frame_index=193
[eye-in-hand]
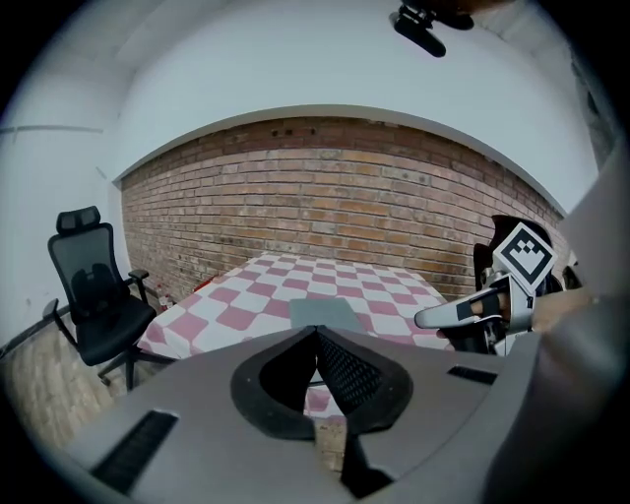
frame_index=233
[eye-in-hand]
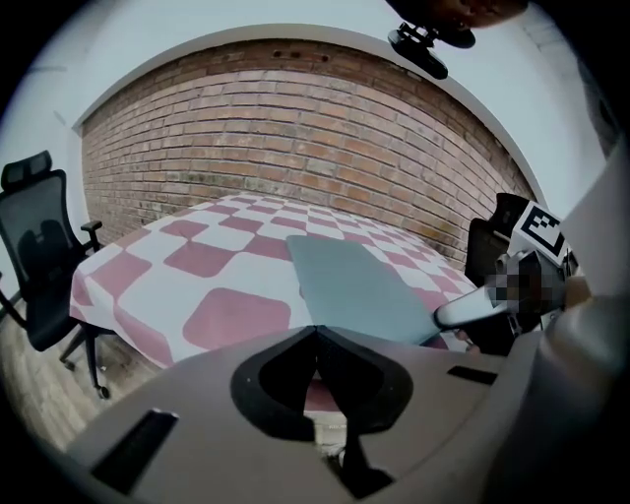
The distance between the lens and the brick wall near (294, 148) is 50.6 cm.
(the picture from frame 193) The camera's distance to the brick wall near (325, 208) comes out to 68.3 cm.
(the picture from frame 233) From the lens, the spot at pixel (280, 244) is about 24.5 cm away.
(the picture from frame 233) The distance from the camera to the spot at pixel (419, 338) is 12.8 cm.
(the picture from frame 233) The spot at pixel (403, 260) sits 31.1 cm from the camera.
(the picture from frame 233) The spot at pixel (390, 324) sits 13.1 cm from the camera.
